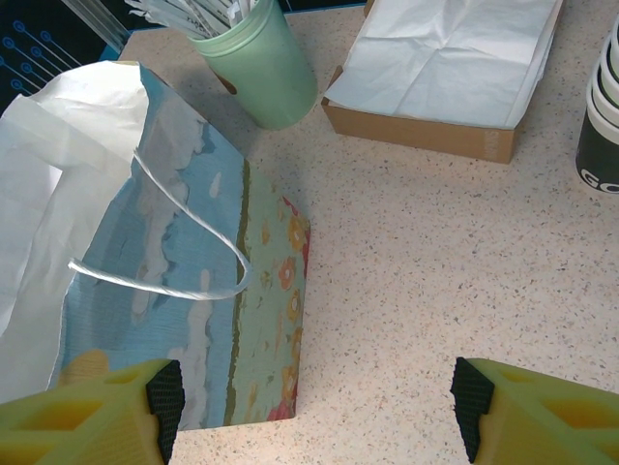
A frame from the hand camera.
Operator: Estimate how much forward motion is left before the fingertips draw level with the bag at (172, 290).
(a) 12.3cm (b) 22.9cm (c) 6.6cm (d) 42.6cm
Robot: a
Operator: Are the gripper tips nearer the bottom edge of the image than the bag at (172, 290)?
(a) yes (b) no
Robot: a
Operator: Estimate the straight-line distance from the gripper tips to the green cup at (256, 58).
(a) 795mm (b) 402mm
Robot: b
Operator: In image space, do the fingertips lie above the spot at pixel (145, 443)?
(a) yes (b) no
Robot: a
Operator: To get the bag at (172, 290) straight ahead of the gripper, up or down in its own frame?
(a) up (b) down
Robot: b
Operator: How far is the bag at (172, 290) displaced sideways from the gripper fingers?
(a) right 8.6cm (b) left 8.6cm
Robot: b
